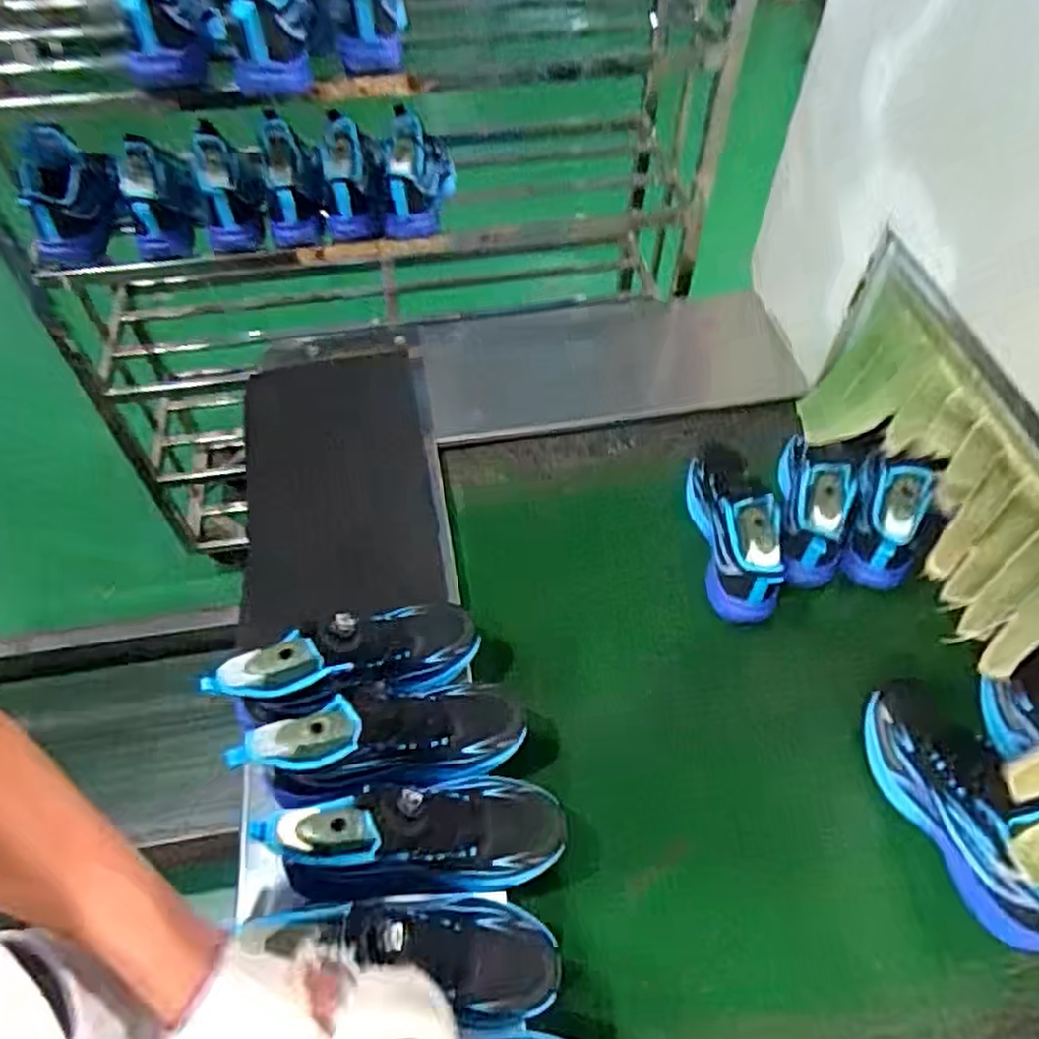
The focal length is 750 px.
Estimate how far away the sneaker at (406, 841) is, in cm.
63.9
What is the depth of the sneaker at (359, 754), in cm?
68.6
